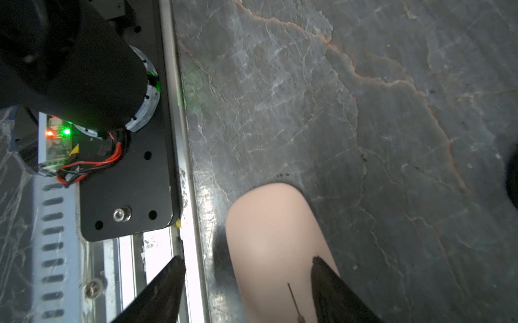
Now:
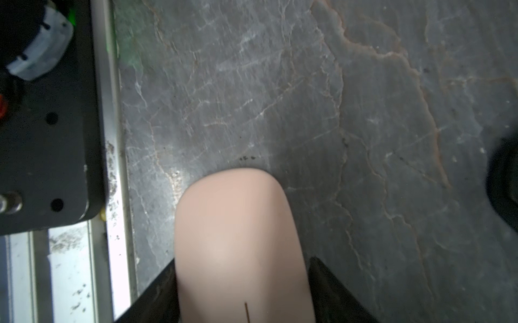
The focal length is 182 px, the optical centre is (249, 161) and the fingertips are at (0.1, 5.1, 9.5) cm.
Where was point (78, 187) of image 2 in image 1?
[165, 202]
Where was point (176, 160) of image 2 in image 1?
[229, 179]
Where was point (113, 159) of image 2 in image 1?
[185, 181]
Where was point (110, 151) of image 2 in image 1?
[183, 176]
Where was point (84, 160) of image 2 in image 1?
[169, 182]
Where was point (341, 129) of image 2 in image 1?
[359, 146]
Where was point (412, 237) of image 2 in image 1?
[435, 237]
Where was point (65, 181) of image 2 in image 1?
[157, 198]
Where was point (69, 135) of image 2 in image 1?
[159, 166]
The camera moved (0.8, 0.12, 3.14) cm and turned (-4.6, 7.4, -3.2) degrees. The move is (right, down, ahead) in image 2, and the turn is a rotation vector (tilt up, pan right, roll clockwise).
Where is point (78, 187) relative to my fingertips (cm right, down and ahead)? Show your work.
Match in image 1: (165, 202)
Lens distortion: small
With the camera's turn undone = (165, 202) rotated by (4.6, -7.4, 3.2) degrees = (134, 184)
Shift in x = 134 - 78 = 56 px
Pixels from centre = 134 - 249 = -115 px
Depth = (focal length × move right - pixels from centre × move ahead) / shift = (182 × 0.8 - (-115) × 3.14) / 56 = (145.6 - (-361.1)) / 56 = 506.7 / 56 = 9.0 cm
Right of the camera = (x - centre x) × depth / focal length = (78 - 249) × 9.0 / 182 = -8.5 cm
Down from the camera = (y - centre y) × depth / focal length = (187 - 161) × 9.0 / 182 = 1.3 cm
From the fingertips = (right, down, depth) - fingertips = (-8.5, 1.3, 9.0) - (0.1, 5.1, 9.5) = (-8.6, -3.8, -0.5) cm
Between the fingers? no
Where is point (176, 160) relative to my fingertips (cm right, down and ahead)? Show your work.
Match in image 1: (229, 179)
Lens distortion: small
With the camera's turn undone = (229, 179) rotated by (4.6, -7.4, 3.2) degrees = (204, 163)
Shift in x = 204 - 176 = 28 px
Pixels from centre = 204 - 249 = -45 px
Depth = (focal length × move right - pixels from centre × move ahead) / shift = (182 × 0.8 - (-45) × 3.14) / 28 = (145.6 - (-141.3)) / 28 = 286.9 / 28 = 10.2 cm
Right of the camera = (x - centre x) × depth / focal length = (176 - 249) × 10.2 / 182 = -4.1 cm
Down from the camera = (y - centre y) × depth / focal length = (160 - 161) × 10.2 / 182 = -0.1 cm
From the fingertips = (right, down, depth) - fingertips = (-4.1, -0.1, 10.2) - (0.1, 5.1, 9.5) = (-4.2, -5.2, 0.7) cm
Between the fingers? no
